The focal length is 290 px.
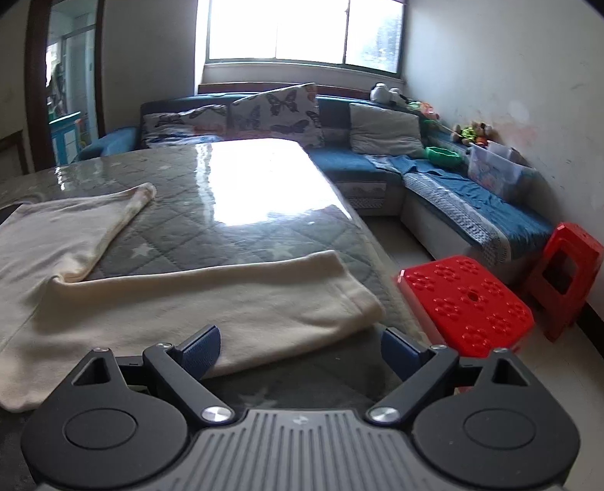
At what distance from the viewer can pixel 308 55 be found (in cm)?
244.2

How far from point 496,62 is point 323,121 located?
57.51 inches

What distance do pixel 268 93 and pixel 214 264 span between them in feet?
6.183

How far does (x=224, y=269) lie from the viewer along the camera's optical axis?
0.678ft

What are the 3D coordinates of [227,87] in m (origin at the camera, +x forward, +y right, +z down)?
(2.107, -0.625, -1.346)

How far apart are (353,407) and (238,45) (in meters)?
3.021

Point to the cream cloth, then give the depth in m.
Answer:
(208, 299), 0.188 m

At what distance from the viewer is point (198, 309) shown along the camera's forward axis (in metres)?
0.178

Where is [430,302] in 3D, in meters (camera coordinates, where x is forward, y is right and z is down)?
(0.498, 0.244, 0.105)

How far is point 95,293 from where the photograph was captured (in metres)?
0.169

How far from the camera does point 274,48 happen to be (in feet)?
7.660

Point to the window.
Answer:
(304, 29)

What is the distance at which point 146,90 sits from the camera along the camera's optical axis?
1.694 meters

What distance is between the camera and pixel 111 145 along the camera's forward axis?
1270 mm

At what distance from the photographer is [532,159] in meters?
1.338

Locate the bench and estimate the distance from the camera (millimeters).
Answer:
[467, 303], 497 millimeters

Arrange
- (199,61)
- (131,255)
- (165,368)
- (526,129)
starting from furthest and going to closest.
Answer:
(199,61) → (526,129) → (131,255) → (165,368)

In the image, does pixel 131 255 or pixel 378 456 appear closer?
pixel 378 456

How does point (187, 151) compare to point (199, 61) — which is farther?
point (199, 61)

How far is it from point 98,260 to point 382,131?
213.2 centimetres
